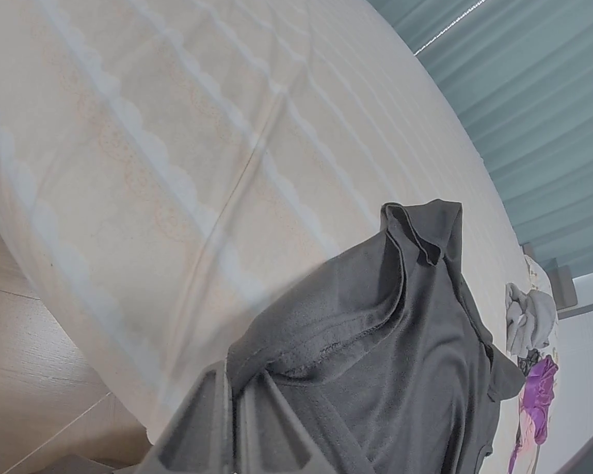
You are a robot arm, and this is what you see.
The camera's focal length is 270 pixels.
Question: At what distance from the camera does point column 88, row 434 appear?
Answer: ~12.6in

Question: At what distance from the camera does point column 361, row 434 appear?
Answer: ~6.7in

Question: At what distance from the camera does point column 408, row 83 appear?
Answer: ~24.9in

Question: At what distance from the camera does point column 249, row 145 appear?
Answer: ~7.5in

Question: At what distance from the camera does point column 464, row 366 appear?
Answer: ~12.2in

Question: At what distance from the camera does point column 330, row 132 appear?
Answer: ~10.7in

